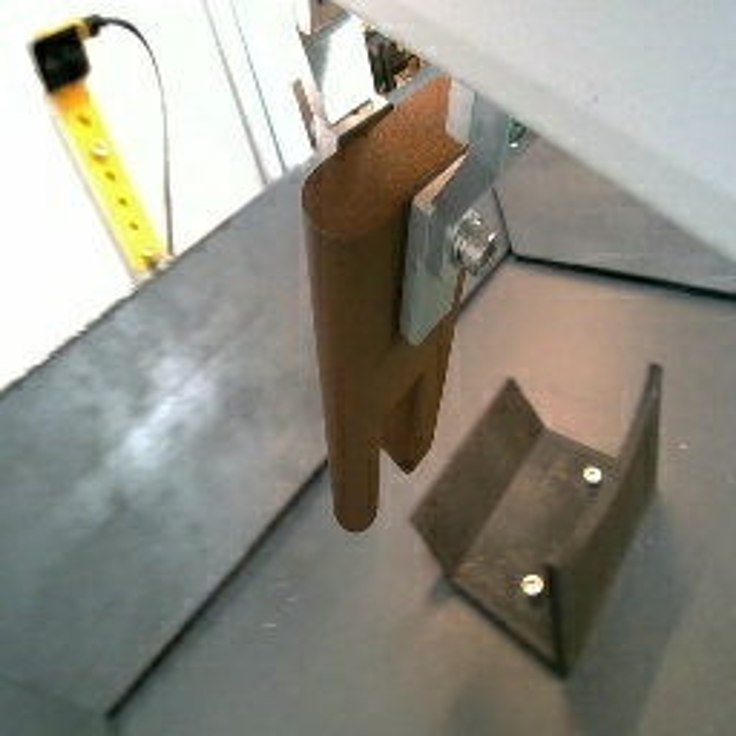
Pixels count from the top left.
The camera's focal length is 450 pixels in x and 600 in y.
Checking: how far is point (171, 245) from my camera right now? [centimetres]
51.7

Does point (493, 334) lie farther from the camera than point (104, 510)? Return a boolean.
True

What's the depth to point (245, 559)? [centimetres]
36.5

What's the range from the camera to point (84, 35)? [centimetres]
38.4

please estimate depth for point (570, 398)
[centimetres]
36.2

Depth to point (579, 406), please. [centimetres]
35.4

